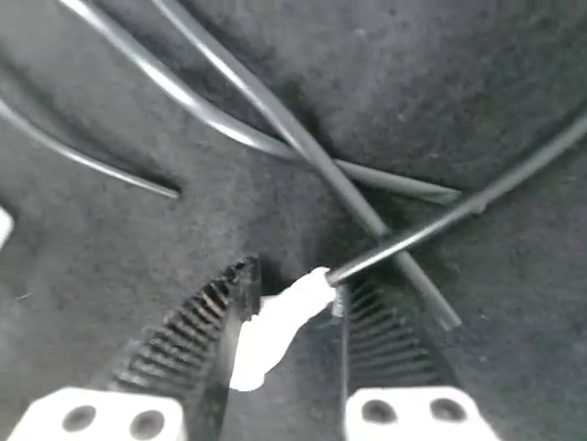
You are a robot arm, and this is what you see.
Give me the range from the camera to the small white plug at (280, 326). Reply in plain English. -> The small white plug at (280, 326) sits about 114mm away.
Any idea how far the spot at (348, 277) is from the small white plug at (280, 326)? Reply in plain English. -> Close to 24mm.
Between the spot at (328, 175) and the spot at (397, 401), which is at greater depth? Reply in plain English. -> Farther: the spot at (328, 175)
